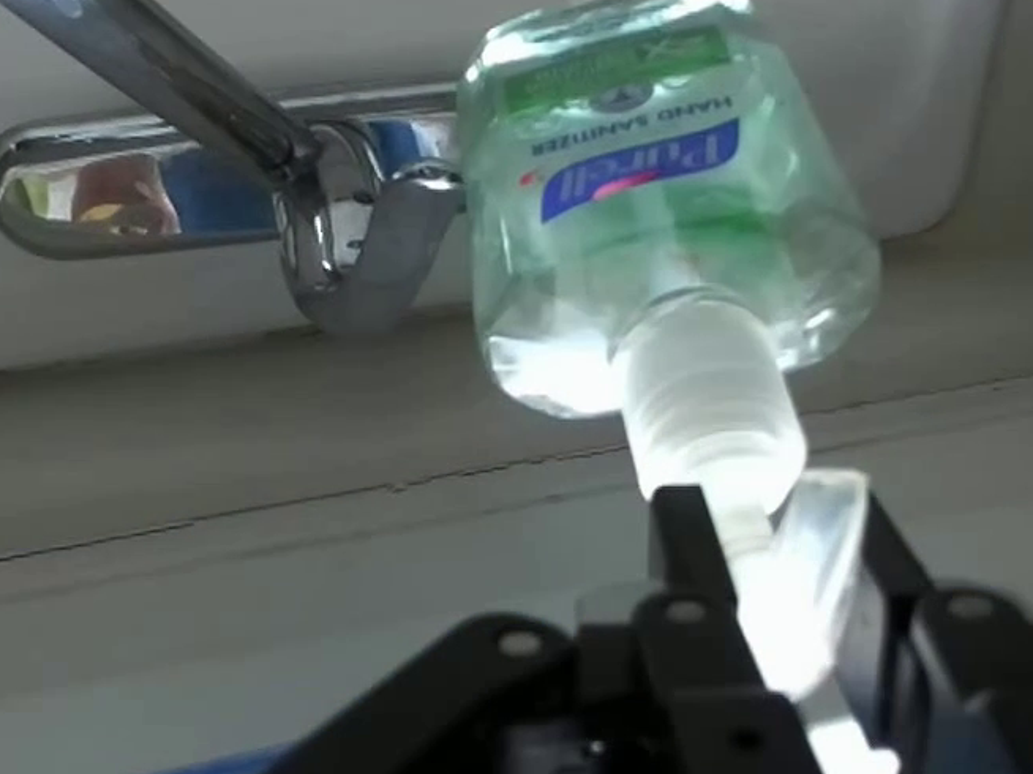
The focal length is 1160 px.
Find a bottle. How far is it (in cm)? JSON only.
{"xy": [670, 237], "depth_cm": 19.9}
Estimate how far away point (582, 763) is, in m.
0.120
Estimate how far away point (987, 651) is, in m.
0.120
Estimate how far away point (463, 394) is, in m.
0.508
